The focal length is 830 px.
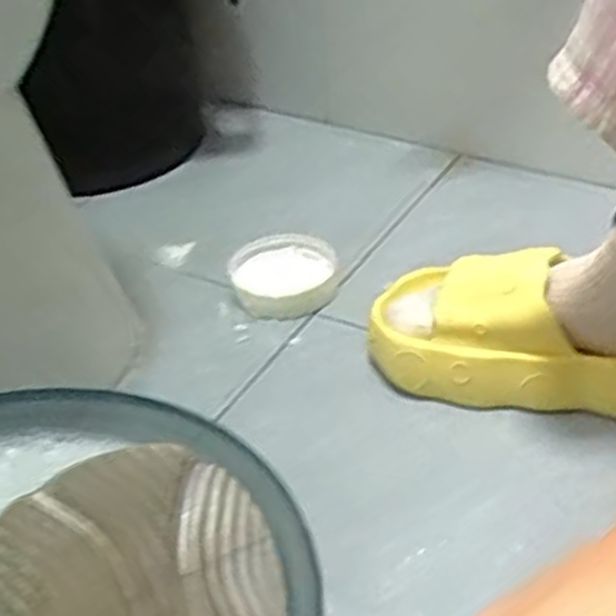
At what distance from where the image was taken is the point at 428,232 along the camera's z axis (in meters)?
0.803

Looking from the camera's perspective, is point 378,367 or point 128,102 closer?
point 378,367

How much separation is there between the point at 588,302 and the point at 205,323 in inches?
12.85

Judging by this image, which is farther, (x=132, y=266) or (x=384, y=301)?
(x=132, y=266)

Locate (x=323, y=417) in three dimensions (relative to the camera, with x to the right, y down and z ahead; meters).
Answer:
(0.012, 0.083, 0.628)

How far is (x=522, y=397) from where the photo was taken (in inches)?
23.19

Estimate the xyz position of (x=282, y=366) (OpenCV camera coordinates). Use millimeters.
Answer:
(-18, 48, 672)

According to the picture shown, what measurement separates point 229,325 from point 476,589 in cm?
32.6

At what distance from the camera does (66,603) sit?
13.33 inches

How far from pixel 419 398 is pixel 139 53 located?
46.4 centimetres

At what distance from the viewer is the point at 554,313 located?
0.564 meters

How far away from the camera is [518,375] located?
0.583 m

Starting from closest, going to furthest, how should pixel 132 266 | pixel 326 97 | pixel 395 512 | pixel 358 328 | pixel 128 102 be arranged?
pixel 395 512
pixel 358 328
pixel 132 266
pixel 128 102
pixel 326 97

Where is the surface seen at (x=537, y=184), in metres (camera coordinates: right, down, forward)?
(0.233, -0.125, 0.840)

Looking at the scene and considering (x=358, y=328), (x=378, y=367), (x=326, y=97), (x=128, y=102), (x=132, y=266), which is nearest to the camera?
(x=378, y=367)

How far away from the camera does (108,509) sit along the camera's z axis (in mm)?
353

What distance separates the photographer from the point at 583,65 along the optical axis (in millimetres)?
424

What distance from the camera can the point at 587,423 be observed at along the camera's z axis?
0.569 meters

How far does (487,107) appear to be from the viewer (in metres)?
0.818

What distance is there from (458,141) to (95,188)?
36.2 cm

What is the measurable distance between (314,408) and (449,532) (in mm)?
156

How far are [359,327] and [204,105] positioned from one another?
0.402 metres

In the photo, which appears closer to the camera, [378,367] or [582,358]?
[582,358]
